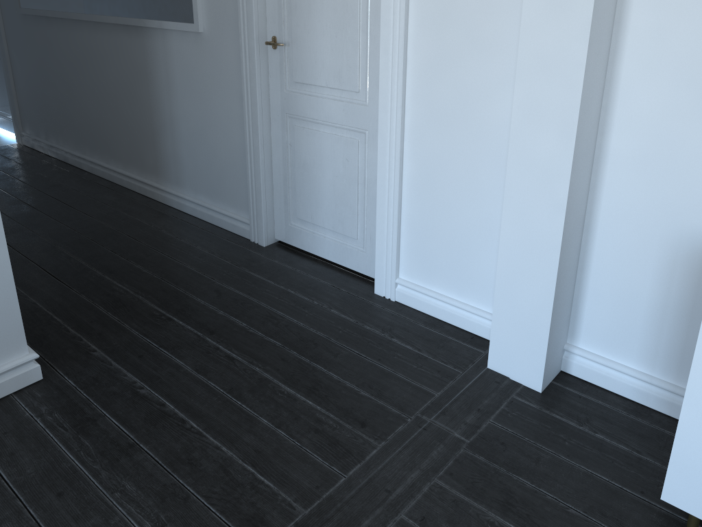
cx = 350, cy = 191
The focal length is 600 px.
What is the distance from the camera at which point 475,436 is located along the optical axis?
202cm

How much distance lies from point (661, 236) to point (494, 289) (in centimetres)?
71

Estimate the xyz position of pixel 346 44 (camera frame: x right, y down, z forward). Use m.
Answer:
(-0.02, -0.67, 2.75)

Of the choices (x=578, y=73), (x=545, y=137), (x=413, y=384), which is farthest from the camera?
(x=413, y=384)

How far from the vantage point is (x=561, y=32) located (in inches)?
72.9

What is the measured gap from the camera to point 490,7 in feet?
7.20

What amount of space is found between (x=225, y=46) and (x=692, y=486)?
2760 millimetres

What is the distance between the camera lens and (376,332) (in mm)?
2604

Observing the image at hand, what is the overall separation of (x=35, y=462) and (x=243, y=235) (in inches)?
69.9

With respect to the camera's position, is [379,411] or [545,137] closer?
[545,137]

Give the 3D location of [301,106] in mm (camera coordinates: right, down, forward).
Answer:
(-247, -427, 3046)

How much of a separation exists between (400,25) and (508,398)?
1.49 m

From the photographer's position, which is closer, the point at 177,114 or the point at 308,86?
the point at 308,86

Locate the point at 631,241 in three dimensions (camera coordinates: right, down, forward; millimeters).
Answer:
(963, 173, 2071)

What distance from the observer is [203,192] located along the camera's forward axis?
3736 millimetres

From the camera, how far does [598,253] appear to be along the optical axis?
2.16 metres

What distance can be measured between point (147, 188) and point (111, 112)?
0.62 metres

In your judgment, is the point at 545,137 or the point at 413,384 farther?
the point at 413,384

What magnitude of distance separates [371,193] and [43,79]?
11.0ft

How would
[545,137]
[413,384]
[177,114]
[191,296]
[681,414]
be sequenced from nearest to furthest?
[681,414]
[545,137]
[413,384]
[191,296]
[177,114]

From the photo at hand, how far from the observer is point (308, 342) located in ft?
8.31

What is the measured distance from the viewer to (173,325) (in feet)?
8.68

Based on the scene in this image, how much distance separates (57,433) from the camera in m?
2.02
